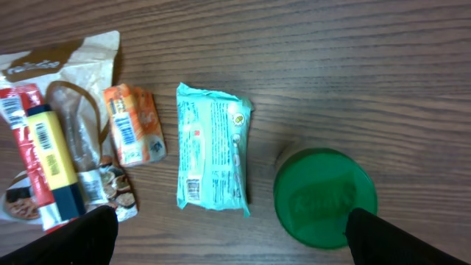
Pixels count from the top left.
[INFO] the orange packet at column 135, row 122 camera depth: 22 cm
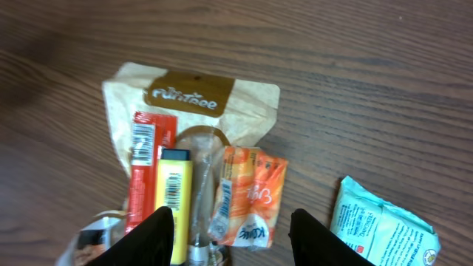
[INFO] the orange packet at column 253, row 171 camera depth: 18 cm
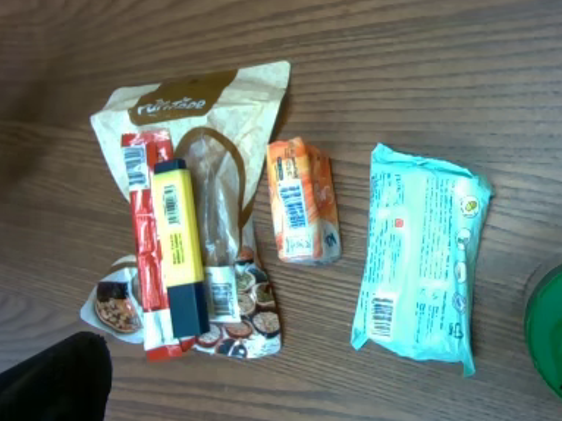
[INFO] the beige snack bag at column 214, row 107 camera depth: 33 cm
